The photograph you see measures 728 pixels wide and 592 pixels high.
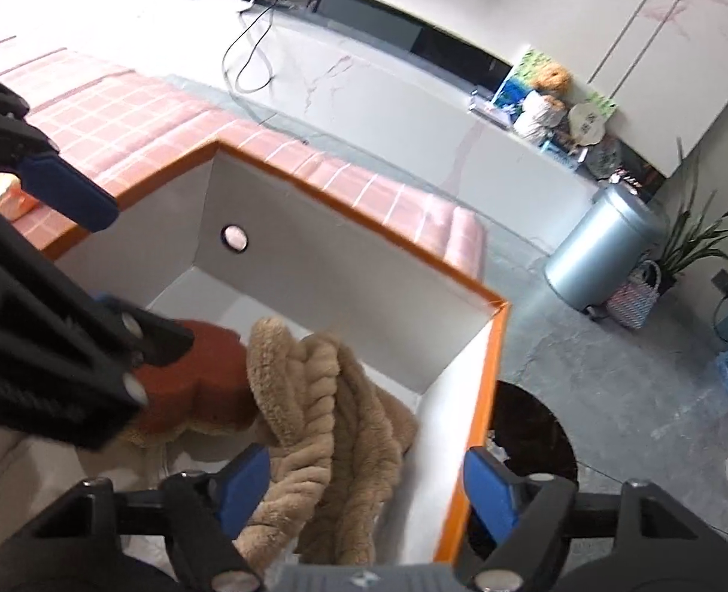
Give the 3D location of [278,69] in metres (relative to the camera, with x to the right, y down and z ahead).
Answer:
(-0.287, -0.774, 1.363)

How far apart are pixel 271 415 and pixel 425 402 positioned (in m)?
0.134

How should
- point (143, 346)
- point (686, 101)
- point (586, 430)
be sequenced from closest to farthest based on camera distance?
point (143, 346)
point (586, 430)
point (686, 101)

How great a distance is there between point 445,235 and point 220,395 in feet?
1.195

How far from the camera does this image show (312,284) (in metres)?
0.302

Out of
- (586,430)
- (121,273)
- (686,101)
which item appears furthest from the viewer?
(686,101)

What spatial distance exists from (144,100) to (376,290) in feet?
1.428

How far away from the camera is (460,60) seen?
4.702 feet

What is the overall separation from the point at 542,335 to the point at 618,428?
34.7cm

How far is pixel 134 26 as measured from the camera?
132.5 cm

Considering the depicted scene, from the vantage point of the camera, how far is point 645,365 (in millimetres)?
1334

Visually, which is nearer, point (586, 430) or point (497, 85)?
point (586, 430)

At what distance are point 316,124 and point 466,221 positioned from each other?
1077 millimetres

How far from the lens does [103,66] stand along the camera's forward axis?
1.732 ft

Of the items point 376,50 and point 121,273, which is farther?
point 376,50

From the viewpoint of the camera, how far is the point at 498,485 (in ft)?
0.354

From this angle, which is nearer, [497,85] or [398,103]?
[398,103]

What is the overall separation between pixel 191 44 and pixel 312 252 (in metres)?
1.508

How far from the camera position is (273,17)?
1.328m

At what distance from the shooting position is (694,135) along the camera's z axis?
4.163 feet

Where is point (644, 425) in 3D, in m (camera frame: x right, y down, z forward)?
(0.851, 0.366, 1.121)

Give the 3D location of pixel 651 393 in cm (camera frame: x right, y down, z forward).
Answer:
(95.6, 29.9, 124.4)

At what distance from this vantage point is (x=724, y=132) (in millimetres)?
1207
